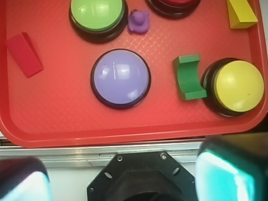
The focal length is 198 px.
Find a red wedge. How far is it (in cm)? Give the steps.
Location: (24, 54)
Edge pixels: (15, 36), (34, 74)
Span in pixels = √((34 - 15)² + (74 - 36)²) = 42 px
Real span ≈ 6.7 cm
Depth = focal length · real span / span in pixels = 198 · 6.7 / 42 = 31.6 cm
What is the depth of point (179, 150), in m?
0.297
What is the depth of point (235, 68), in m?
0.271
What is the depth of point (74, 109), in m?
0.304
